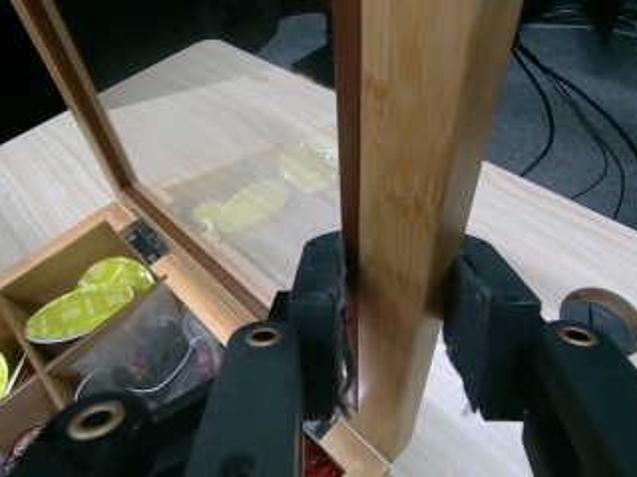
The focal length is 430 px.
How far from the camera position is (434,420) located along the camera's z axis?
24.2 centimetres

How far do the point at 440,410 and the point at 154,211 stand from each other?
204 mm

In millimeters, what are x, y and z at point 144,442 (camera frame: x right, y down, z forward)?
(-23, 28, 61)

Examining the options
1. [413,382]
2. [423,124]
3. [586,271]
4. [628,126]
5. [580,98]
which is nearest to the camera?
[423,124]

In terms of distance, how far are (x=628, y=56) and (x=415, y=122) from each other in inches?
74.42

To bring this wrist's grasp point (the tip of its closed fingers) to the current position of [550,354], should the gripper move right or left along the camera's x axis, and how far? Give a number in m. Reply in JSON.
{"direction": "right", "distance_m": 0.017}

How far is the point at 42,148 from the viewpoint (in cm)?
47.1

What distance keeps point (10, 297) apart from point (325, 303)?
0.843ft

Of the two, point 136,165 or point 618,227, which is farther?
point 618,227

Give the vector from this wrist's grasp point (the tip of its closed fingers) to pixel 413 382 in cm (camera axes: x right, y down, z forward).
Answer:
(0.8, 3.4, 0.7)

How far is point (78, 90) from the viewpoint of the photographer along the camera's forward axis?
232 millimetres

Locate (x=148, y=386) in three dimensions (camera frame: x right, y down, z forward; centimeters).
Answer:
(-8.3, 7.3, 21.9)

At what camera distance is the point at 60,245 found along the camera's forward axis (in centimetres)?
26.9

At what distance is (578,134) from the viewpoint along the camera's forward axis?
4.131 feet

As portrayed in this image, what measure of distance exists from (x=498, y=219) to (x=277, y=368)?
0.30 meters

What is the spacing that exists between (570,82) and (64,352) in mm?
1666

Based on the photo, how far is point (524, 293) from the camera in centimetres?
7.2

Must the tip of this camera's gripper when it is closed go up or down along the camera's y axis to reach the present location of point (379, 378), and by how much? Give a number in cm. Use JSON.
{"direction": "down", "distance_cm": 3.5}

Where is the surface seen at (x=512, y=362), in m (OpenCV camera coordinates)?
(0.034, 0.022, 0.073)

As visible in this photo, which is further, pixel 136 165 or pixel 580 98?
pixel 580 98

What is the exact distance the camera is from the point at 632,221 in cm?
104.2

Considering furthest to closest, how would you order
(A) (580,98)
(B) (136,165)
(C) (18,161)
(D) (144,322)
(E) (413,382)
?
(A) (580,98) > (C) (18,161) > (B) (136,165) > (D) (144,322) > (E) (413,382)

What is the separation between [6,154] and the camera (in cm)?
47.3

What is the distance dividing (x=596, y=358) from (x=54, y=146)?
52.9 centimetres

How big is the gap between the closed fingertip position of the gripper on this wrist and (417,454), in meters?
0.17

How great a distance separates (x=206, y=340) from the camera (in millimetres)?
219

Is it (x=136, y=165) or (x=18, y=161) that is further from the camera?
(x=18, y=161)
